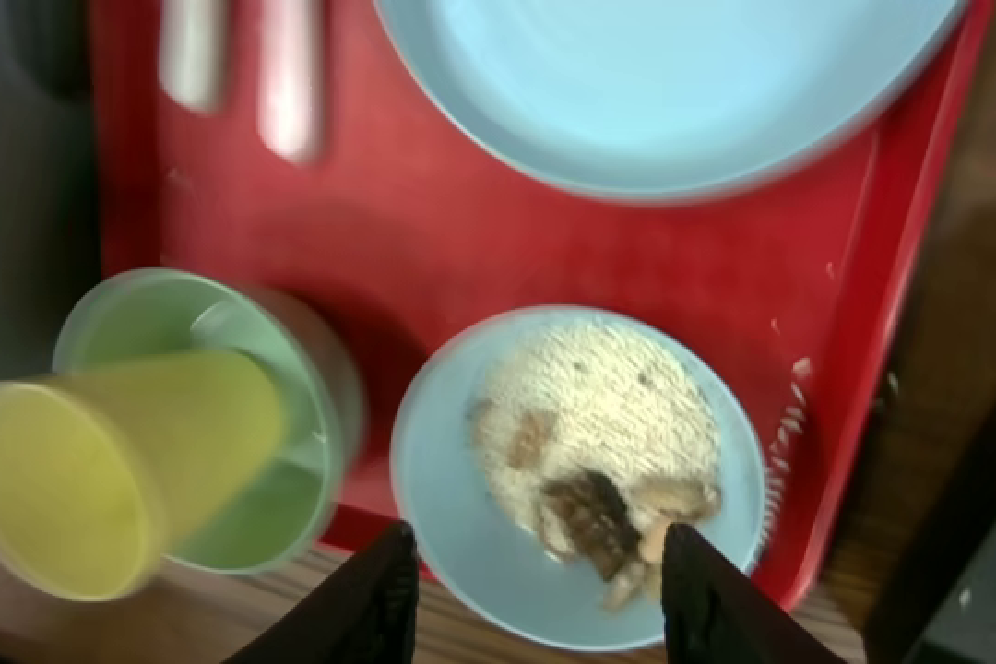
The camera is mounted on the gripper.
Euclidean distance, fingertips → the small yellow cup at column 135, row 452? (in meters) Distance from the claw tips to the small yellow cup at column 135, row 452 is estimated at 0.15 m.
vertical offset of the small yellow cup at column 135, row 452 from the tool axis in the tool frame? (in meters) The TCP, moving up or down in the gripper's own frame to center on the small yellow cup at column 135, row 452, needs to go 0.04 m down.
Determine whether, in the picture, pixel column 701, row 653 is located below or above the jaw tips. Pixel column 701, row 653 appears below the jaw tips in the picture.
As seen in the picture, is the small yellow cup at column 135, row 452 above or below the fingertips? The small yellow cup at column 135, row 452 appears above the fingertips in the picture.
